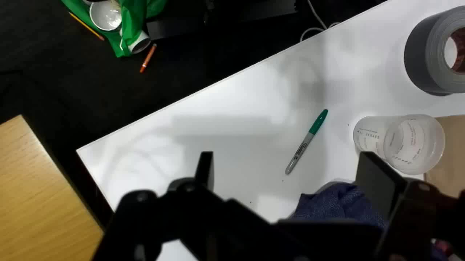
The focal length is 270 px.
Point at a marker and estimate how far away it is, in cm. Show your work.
Position in the image: (306, 143)
Edge pixels: (285, 173), (326, 109)
Size in the image = √((326 − 285)² + (173 − 109)²) = 76 px
Real size ≈ 13.5 cm
Depth = focal length × real size ÷ size in the image = 270 × 13.5 ÷ 76 = 48.0 cm
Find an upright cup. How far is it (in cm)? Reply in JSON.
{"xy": [399, 143], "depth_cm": 45.8}
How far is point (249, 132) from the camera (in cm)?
46.5
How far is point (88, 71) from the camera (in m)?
1.11
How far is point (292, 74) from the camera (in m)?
0.46
